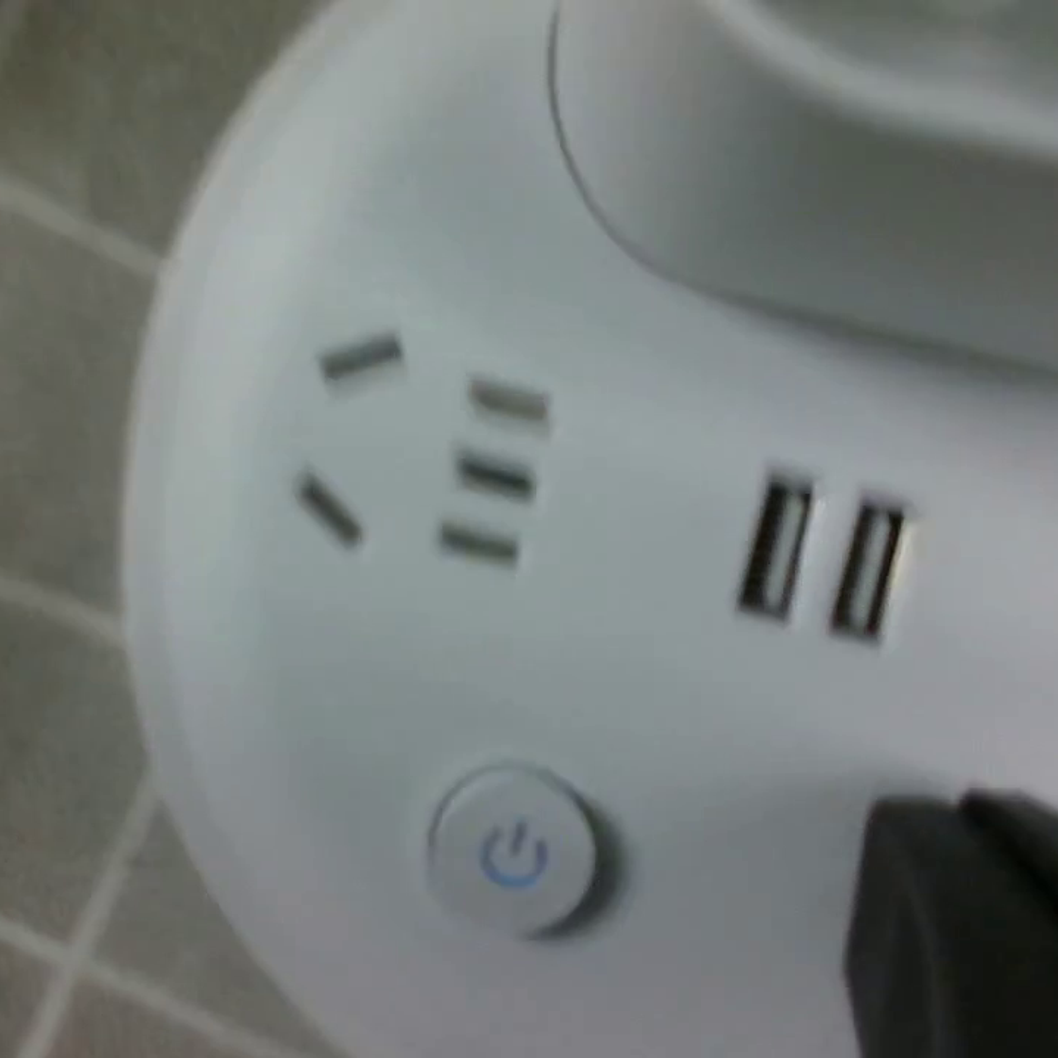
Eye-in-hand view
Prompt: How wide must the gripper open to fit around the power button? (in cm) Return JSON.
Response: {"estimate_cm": 1.6}

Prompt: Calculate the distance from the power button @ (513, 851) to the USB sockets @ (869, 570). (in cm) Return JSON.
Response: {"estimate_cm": 4.3}

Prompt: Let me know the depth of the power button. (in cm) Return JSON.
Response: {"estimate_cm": 12.7}

